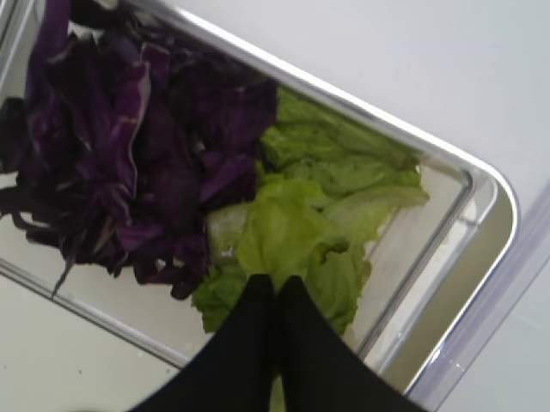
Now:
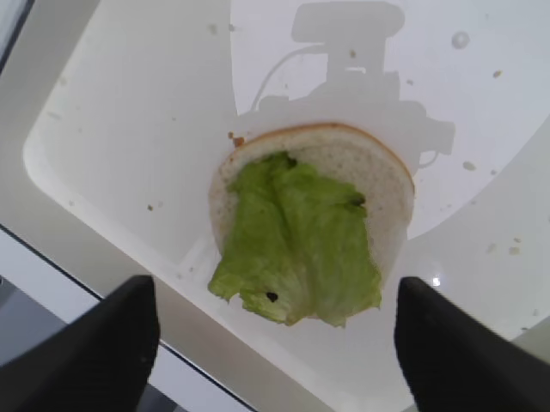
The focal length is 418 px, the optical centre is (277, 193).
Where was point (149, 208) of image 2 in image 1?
out of view
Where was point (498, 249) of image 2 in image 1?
out of view
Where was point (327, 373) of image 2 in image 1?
out of view
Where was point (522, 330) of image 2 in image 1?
out of view
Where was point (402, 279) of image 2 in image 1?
on the gripper
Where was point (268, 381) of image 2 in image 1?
out of view
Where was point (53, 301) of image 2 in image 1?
out of view
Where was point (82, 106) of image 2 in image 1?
out of view
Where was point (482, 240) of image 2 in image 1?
out of view
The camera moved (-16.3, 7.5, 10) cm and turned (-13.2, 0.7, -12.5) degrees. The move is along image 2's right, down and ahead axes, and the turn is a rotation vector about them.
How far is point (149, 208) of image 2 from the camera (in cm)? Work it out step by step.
Match in image 1: out of view, so can't triangulate
Depth ≈ 20.2 cm
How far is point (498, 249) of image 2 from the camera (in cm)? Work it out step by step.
Match in image 1: out of view, so can't triangulate
Depth ≈ 18.2 cm
